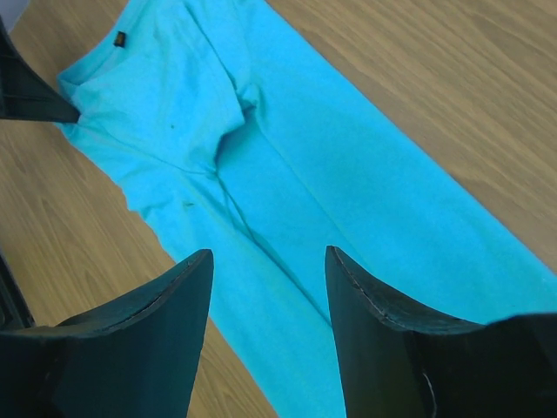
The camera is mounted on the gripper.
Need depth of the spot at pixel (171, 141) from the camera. 34.8 centimeters.
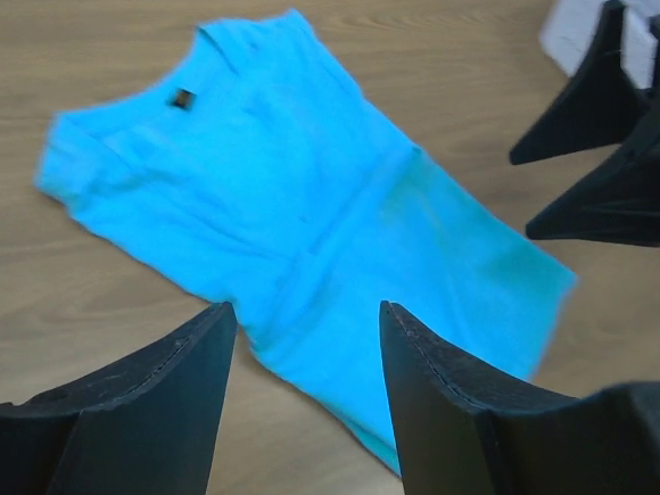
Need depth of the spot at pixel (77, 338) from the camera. 28.1 centimeters.
